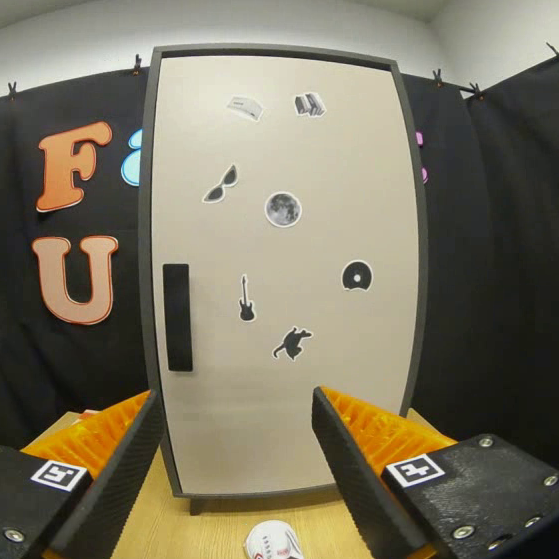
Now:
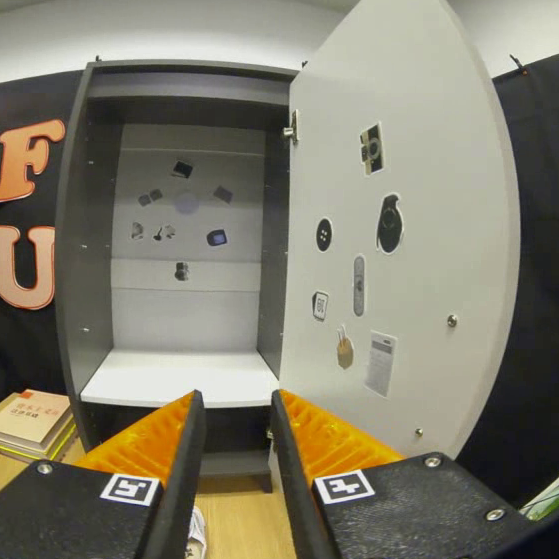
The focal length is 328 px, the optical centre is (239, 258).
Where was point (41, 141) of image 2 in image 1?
[86, 145]
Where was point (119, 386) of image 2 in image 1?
hidden
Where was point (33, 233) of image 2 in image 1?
[86, 243]
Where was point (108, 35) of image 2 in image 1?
[142, 37]
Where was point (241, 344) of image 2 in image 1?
hidden
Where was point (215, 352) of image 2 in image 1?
hidden
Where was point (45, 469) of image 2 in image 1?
on the gripper
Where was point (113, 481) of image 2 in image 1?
on the gripper
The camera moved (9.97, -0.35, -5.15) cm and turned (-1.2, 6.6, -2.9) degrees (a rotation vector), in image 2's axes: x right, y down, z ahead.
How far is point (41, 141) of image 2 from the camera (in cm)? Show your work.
Match in image 1: (86, 145)
Lens distortion: too large to triangulate
Depth by eye ≈ 89.4 cm
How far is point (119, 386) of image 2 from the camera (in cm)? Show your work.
Match in image 1: hidden, so can't triangulate
Depth by eye ≈ 51.9 cm
